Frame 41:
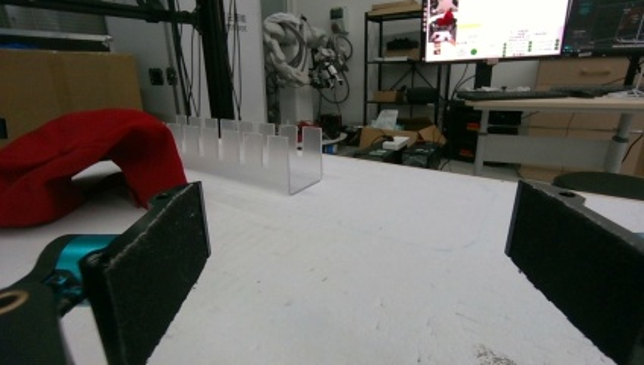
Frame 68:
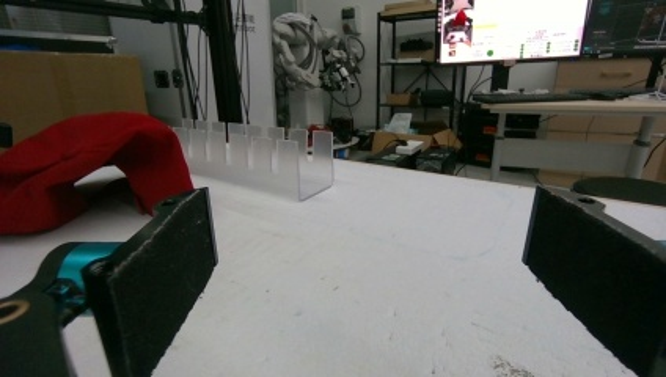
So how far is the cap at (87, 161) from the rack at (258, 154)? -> 16 cm
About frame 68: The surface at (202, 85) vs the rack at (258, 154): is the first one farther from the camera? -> Yes
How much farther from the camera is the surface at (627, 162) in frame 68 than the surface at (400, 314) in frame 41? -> 135 cm
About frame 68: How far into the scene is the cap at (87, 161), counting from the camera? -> 32 cm
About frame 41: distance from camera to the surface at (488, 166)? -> 267 cm
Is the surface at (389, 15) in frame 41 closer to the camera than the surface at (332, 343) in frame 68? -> No
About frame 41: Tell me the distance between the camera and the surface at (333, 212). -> 33 cm
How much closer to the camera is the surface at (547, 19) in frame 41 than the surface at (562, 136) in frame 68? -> 55 cm
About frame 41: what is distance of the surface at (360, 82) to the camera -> 351 cm
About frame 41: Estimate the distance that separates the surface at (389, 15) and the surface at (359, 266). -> 313 cm
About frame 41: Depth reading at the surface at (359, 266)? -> 24 cm
